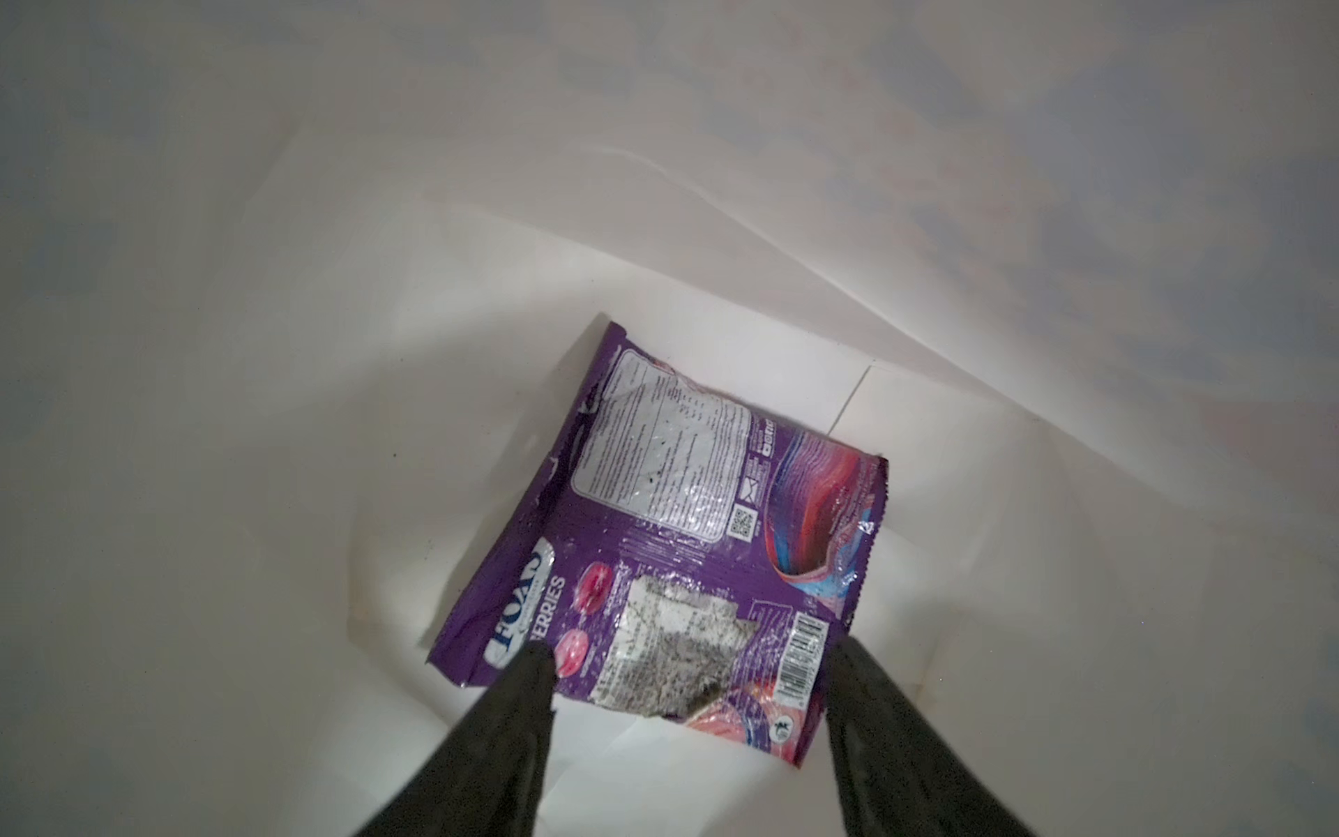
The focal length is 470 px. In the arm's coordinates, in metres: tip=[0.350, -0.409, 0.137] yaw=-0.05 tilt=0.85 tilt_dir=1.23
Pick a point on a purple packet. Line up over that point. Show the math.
Purple packet: pixel (676, 559)
Spot straight below the gripper: (598, 621)
Gap right in the picture: about 0.033 m
Gap up in the picture: about 0.024 m
Picture right, in the arm's axes = (cos(yaw), sin(yaw)) = (cos(-0.05), sin(-0.05)) = (0.999, -0.050)
Picture up, in the arm's axes = (-sin(yaw), cos(yaw)) = (0.050, 0.999)
Move = gap right * picture right + gap up * picture up = 0.033 * (0.999, -0.050) + 0.024 * (0.050, 0.999) = (0.034, 0.022) m
New position = tip + move = (0.350, -0.409) + (0.034, 0.022) = (0.384, -0.387) m
Length of the move = sqrt(0.034^2 + 0.022^2) = 0.040 m
Lined up before moving (within 0.02 m)? 0.040 >= 0.02, so no
